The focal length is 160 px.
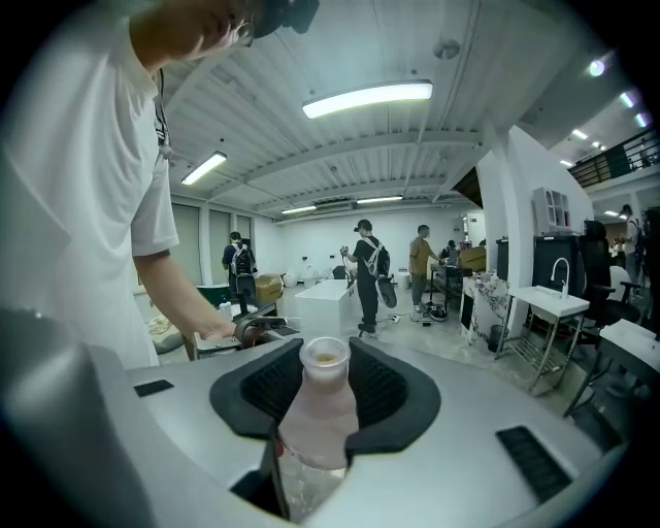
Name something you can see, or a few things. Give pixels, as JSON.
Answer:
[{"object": "small container", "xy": [319, 418]}]

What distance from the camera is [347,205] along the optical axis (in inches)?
188.02

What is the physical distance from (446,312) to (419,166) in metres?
2.94

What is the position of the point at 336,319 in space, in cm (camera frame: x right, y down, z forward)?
(14.8, 81.3, 217.3)

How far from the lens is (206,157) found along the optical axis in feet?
6.46

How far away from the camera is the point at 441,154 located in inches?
83.53

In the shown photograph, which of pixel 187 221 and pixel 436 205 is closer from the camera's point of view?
pixel 187 221

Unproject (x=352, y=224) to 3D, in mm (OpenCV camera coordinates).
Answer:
(836, -1250, 4954)

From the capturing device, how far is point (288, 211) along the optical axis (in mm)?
4869

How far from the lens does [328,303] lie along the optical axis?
2.19 m

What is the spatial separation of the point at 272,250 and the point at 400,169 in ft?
15.15

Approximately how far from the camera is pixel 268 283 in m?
4.07

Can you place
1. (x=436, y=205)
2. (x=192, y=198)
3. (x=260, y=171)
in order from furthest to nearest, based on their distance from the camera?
(x=436, y=205), (x=192, y=198), (x=260, y=171)

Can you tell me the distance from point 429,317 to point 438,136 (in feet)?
9.48

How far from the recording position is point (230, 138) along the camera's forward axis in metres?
1.70

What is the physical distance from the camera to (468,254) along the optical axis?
2374 mm

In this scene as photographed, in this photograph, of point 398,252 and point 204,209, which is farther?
point 398,252

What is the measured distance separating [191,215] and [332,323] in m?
4.30
